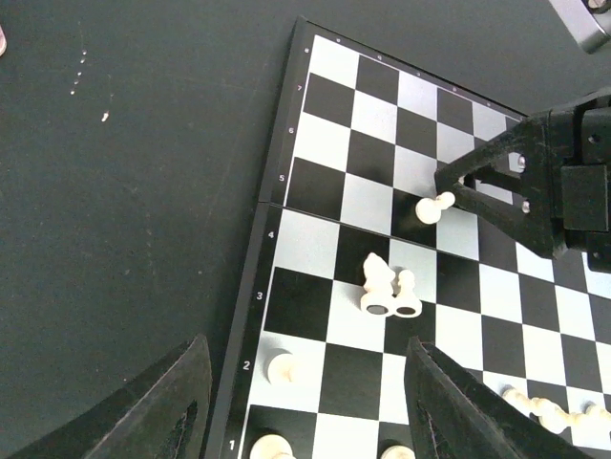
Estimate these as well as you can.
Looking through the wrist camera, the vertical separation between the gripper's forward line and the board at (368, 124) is 1.2 in up.
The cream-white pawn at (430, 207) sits 6.0 in from the gripper's fingertips.
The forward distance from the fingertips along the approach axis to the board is 6.7 in.
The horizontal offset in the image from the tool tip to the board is 1.4 in right.
